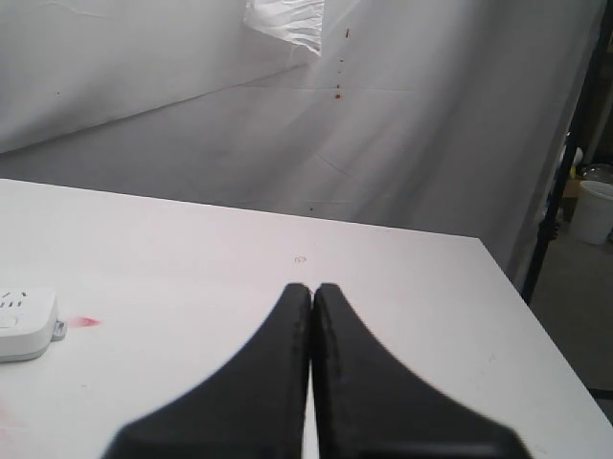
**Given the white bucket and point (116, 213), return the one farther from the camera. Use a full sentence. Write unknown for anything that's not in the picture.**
Ranking the white bucket and point (116, 213) by depth, the farther comes out as the white bucket.

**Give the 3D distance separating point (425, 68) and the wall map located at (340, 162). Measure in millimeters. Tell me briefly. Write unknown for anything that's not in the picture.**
unknown

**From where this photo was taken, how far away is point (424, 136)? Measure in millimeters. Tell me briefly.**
Point (424, 136) is at a depth of 1017 mm.

